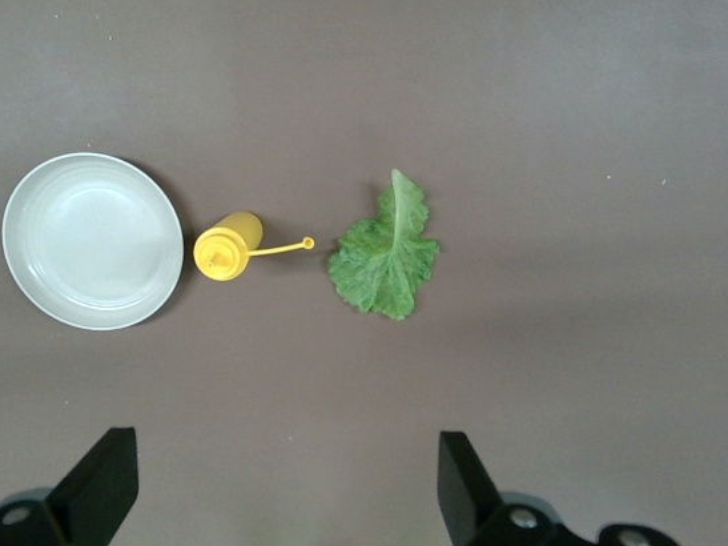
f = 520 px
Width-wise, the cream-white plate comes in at 19 cm.
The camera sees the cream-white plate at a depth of 58 cm.
